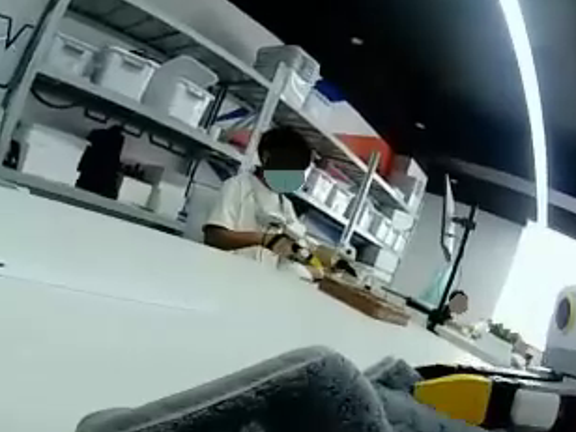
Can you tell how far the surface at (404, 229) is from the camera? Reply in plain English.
About 472 cm from the camera.
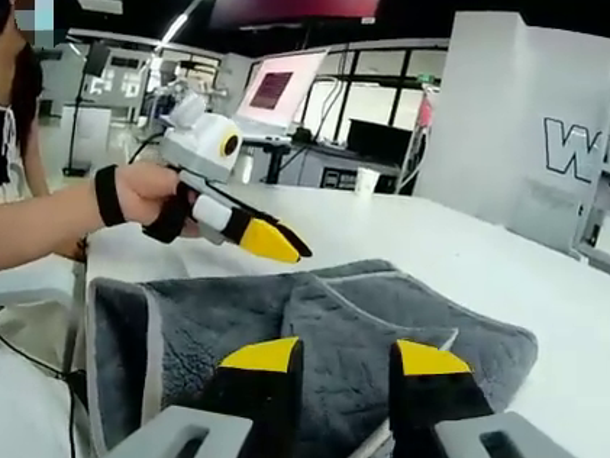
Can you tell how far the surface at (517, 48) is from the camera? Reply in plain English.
About 186 cm from the camera.
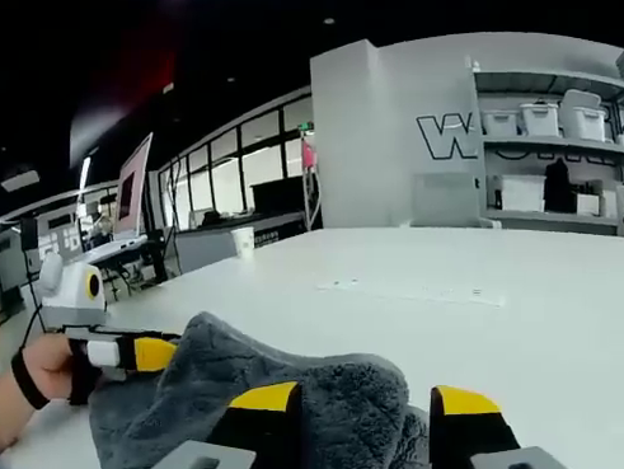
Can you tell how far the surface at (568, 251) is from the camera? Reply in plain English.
About 41 cm from the camera.
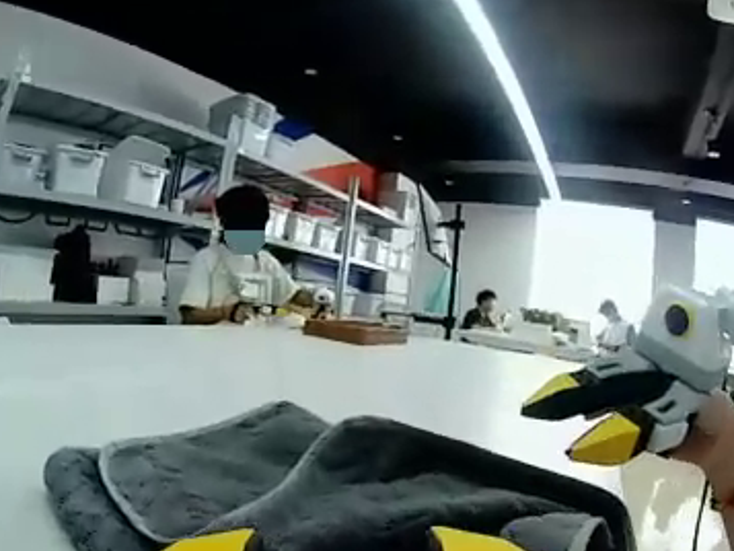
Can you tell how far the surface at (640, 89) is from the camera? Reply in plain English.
About 288 cm from the camera.
